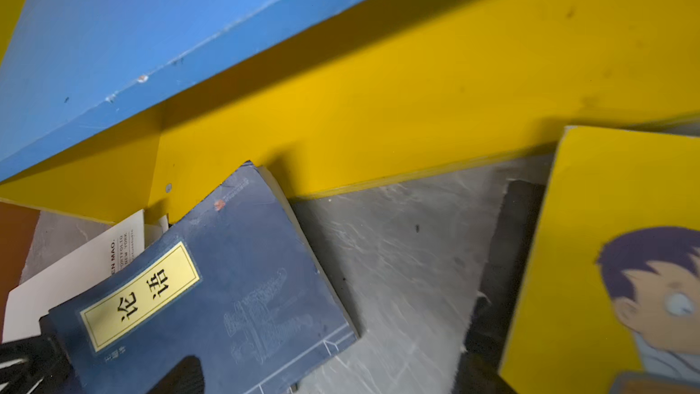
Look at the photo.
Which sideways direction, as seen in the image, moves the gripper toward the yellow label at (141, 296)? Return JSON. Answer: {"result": "left"}
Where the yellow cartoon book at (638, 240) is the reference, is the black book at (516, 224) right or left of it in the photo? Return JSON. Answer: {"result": "left"}
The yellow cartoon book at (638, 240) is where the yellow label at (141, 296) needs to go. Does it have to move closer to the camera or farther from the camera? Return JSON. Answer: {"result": "closer"}
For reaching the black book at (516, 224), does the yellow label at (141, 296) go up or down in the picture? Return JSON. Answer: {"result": "up"}
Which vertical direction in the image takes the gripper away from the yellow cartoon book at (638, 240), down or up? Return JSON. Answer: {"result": "down"}
